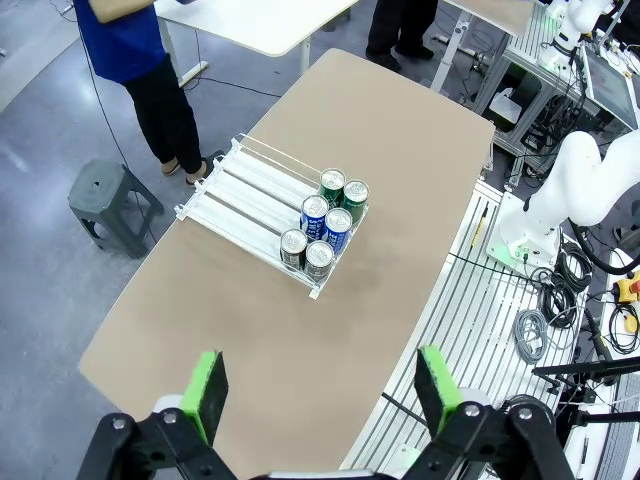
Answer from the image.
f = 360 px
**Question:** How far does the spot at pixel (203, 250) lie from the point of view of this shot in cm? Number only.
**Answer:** 78.0

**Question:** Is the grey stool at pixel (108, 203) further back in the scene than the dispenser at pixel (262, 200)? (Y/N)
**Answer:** Y

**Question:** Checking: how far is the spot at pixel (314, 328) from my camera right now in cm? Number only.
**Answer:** 73.5

